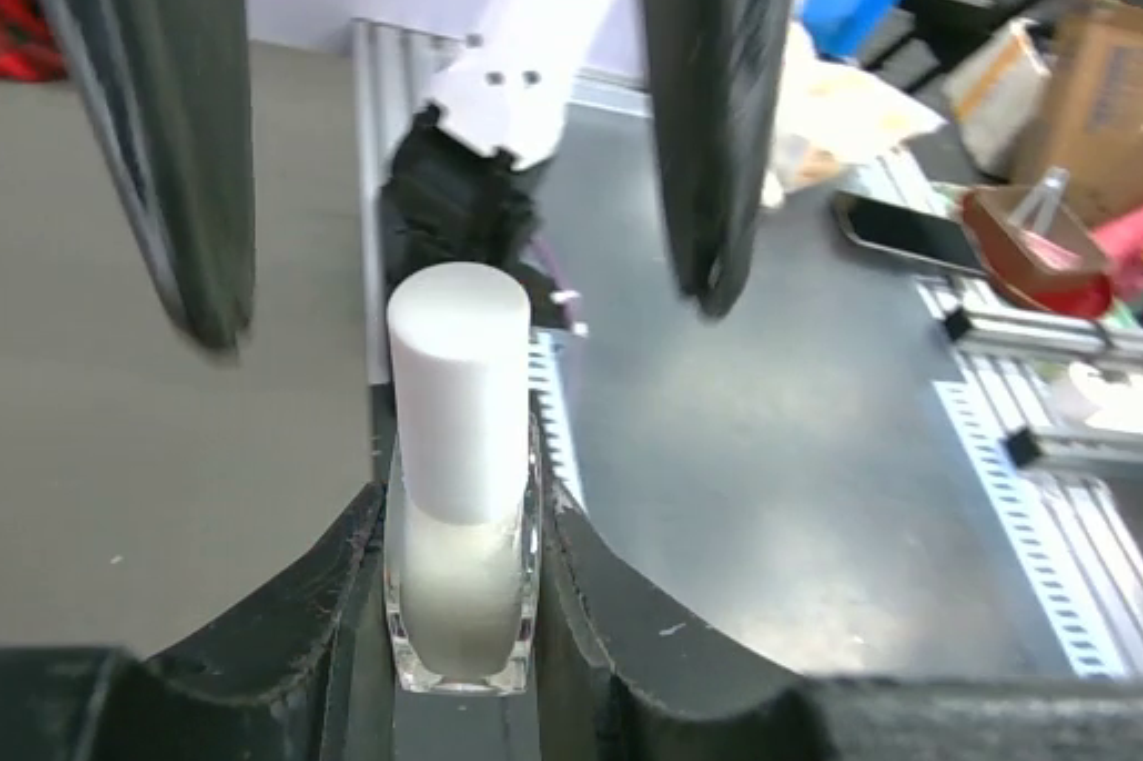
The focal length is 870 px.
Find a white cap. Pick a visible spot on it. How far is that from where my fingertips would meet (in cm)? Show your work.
Where the fingertips would meet: at (465, 503), depth ≈ 14.9 cm
White cap: at (460, 318), depth ≈ 9.1 cm
Forward = object depth - fingertip depth = 9.1 - 14.9 = -5.8 cm
Right of the fingertips ≈ -0.1 cm
Down from the fingertips ≈ -2.7 cm
Straight-line distance = √(forward² + right² + down²) = √((-5.8)² + (-0.1)² + (-2.7)²) = 6.4 cm
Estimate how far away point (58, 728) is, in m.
0.035
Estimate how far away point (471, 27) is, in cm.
78.4
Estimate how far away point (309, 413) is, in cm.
51.4
